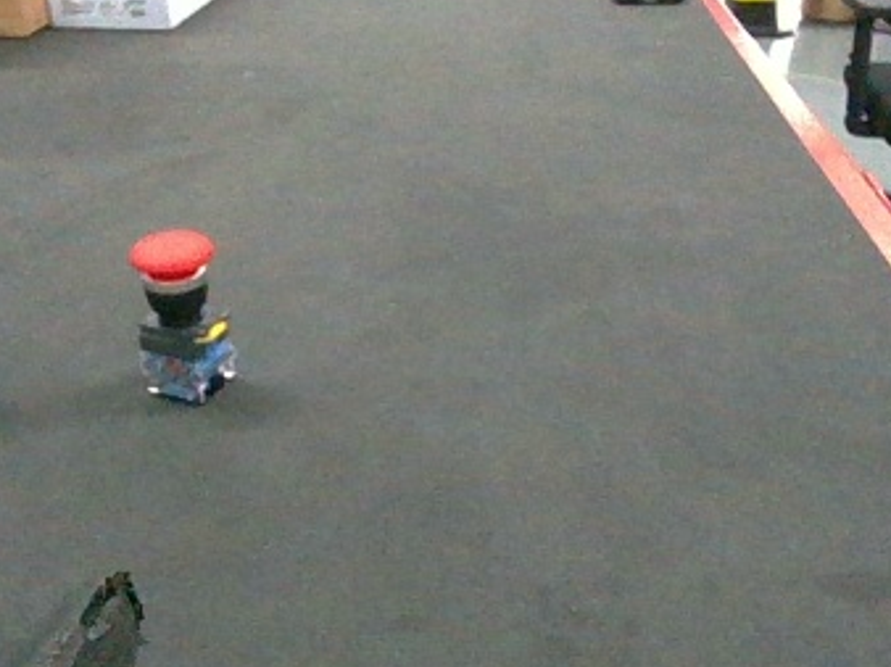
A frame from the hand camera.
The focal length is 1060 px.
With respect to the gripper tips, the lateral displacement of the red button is 149 millimeters to the left.
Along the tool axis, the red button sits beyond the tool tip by 370 millimeters.
